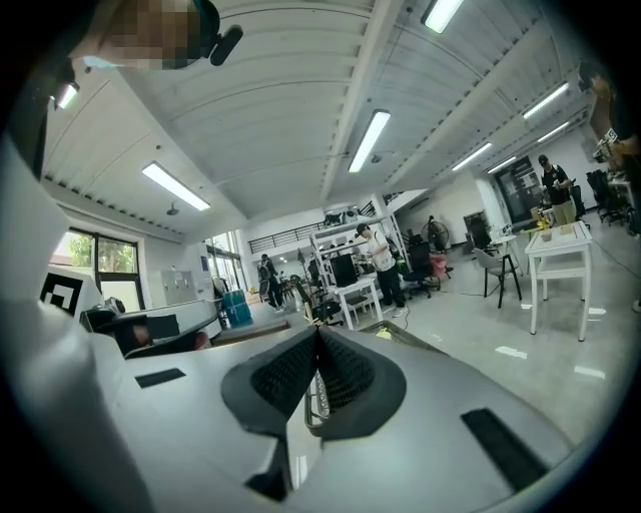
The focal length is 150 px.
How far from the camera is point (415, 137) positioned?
6.837 feet

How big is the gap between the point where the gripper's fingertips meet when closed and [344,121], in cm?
216.6

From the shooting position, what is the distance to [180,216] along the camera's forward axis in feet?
7.698

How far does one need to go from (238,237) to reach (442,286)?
773.6 cm

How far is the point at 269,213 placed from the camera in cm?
340.0

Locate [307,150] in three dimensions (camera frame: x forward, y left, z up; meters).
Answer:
(2.000, 0.187, 1.517)

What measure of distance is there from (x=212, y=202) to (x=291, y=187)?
1.557m

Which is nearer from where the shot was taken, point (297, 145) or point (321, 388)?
point (321, 388)

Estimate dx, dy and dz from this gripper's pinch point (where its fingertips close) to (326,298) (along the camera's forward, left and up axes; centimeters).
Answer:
(258.8, -10.6, -77.7)

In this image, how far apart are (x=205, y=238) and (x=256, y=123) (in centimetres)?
297.6

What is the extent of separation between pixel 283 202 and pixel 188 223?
223.5 centimetres

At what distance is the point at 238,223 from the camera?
325.1cm

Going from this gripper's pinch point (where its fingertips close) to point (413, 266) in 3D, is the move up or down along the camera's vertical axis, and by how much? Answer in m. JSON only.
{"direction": "down", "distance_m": 0.213}

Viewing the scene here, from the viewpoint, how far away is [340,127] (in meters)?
1.619

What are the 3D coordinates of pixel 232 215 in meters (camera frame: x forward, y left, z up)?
(3.150, 2.017, 0.846)

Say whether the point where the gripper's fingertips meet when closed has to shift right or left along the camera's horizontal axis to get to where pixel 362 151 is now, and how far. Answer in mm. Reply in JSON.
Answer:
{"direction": "right", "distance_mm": 573}

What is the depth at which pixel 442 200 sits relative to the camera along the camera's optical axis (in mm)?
4410

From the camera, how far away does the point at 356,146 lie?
2158mm

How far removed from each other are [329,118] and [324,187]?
1.617 metres

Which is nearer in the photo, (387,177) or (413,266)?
(413,266)

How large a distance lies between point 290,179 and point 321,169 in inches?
22.83

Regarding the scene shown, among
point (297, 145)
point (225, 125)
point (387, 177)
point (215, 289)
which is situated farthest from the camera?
point (215, 289)

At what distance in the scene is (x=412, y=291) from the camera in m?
2.857

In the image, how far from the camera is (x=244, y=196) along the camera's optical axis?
2.613m

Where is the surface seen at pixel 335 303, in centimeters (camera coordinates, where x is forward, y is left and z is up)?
(233.3, -23.0, -80.4)

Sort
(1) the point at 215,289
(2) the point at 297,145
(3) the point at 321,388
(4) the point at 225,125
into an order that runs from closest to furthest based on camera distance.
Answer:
1. (3) the point at 321,388
2. (4) the point at 225,125
3. (2) the point at 297,145
4. (1) the point at 215,289

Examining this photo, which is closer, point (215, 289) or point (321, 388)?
point (321, 388)
